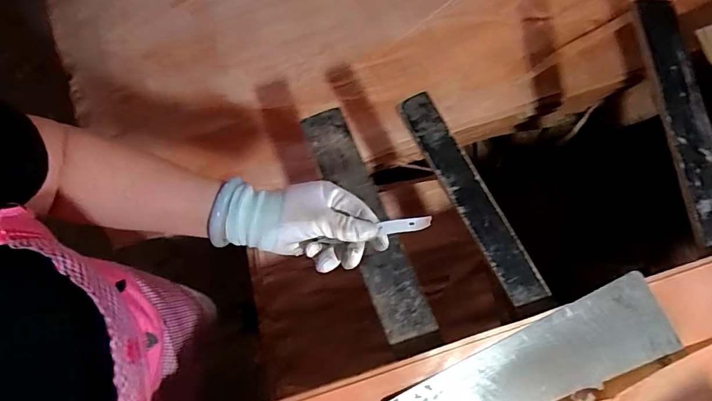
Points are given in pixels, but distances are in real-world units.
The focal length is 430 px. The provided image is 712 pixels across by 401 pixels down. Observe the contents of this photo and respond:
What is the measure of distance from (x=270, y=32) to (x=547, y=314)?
91.2 centimetres

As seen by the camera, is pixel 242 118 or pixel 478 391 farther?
pixel 242 118

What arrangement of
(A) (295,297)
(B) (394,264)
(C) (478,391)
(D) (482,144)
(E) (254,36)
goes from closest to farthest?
(C) (478,391) < (B) (394,264) < (A) (295,297) < (E) (254,36) < (D) (482,144)

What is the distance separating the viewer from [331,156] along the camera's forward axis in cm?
64.3

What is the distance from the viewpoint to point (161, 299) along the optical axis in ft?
2.26

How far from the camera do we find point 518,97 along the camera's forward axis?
106.5cm

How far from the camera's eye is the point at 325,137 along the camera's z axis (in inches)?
25.59

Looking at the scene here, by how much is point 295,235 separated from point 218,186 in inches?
3.67

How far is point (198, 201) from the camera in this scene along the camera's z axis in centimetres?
43.5

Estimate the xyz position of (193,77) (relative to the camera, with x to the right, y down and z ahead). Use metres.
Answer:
(-0.400, -0.303, 1.063)

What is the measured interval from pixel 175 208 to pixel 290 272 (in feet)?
1.88

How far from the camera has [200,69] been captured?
105.6 centimetres

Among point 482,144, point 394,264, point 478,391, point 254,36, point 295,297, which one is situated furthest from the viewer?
point 482,144

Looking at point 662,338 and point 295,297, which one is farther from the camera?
point 295,297

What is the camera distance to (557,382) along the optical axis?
21.11 inches

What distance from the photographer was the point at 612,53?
1096 millimetres

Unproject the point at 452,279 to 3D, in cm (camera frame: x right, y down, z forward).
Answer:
(22.8, 18.5, 102.0)

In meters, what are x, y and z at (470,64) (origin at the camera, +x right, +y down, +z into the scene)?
(0.296, -0.352, 1.123)

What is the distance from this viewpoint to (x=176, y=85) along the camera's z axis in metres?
1.08

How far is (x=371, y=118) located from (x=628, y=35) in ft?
2.21

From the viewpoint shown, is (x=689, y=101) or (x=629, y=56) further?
(x=629, y=56)

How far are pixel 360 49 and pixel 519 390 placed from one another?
0.85 m

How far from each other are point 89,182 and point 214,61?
0.71 m
